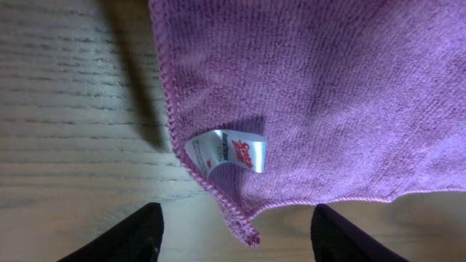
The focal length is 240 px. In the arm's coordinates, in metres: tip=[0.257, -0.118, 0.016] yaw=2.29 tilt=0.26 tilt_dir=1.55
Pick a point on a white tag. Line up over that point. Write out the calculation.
White tag: pixel (220, 146)
Where the gripper would land: (223, 172)
Gap right in the picture ≈ 0.000 m
Gap up in the picture ≈ 0.016 m
Picture right, in the arm's axes = (cos(yaw), sin(yaw)) = (cos(2.29), sin(2.29)) = (-0.659, 0.752)
Picture up, in the arm's axes = (-sin(yaw), cos(yaw)) = (-0.752, -0.659)
Move = gap right × picture right + gap up × picture up = 0.000 × (-0.659, 0.752) + 0.016 × (-0.752, -0.659) = (-0.012, -0.011) m
Target = tip + move = (0.257, -0.118) + (-0.012, -0.011) = (0.245, -0.129) m
Distance to move = √((-0.012)² + (-0.011)²) = 0.016 m
Lined up to begin with (within 0.02 m)? 0.016 < 0.02, so yes
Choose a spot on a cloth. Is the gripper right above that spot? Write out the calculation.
Cloth: pixel (329, 76)
Where the gripper would land: (223, 172)
Gap right in the picture ≈ 0.044 m
Gap up in the picture ≈ 0.047 m
Picture right, in the arm's axes = (cos(yaw), sin(yaw)) = (cos(2.29), sin(2.29)) = (-0.659, 0.752)
Picture up, in the arm's axes = (-sin(yaw), cos(yaw)) = (-0.752, -0.659)
Move = gap right × picture right + gap up × picture up = 0.044 × (-0.659, 0.752) + 0.047 × (-0.752, -0.659) = (-0.064, 0.002) m
Target = tip + move = (0.257, -0.118) + (-0.064, 0.002) = (0.193, -0.116) m
Distance to move = √((-0.064)² + 0.002²) = 0.064 m
Lined up (within 0.02 m)? 0.064 ≥ 0.02, so no
